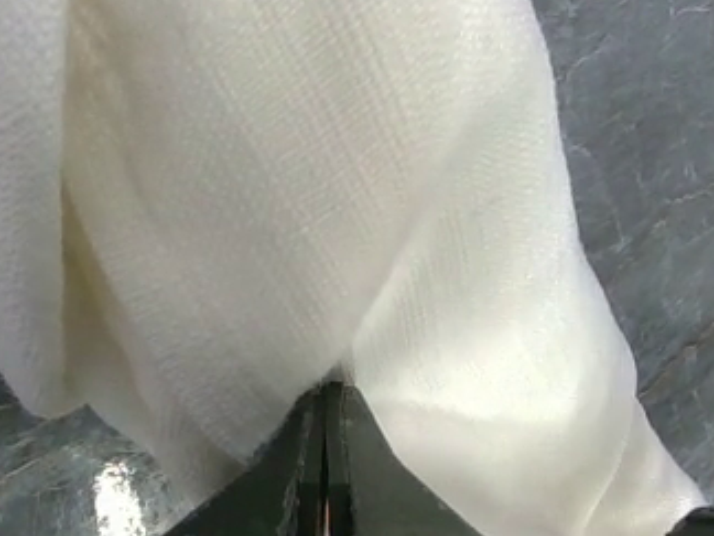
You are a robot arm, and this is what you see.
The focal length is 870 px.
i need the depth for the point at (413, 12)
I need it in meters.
The depth is 0.118 m.

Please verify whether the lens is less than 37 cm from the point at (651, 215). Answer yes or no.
yes

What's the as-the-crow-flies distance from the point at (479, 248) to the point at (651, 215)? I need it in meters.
It's about 0.070 m.

